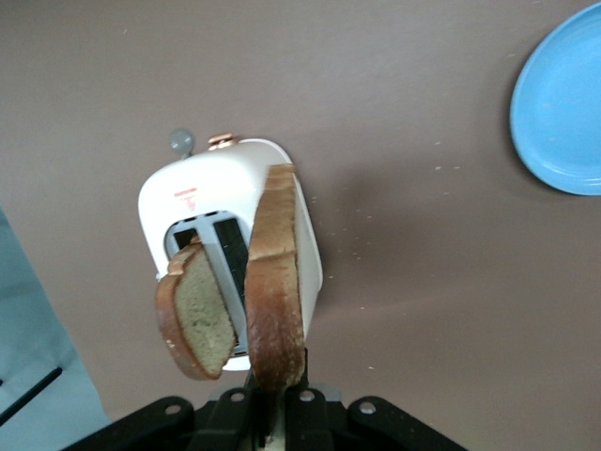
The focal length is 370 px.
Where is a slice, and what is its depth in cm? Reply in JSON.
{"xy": [194, 323], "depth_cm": 30.3}
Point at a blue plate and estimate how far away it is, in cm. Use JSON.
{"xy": [556, 101], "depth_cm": 40.0}
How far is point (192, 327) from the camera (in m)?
0.298
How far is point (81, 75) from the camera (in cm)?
46.9
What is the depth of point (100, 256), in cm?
54.7
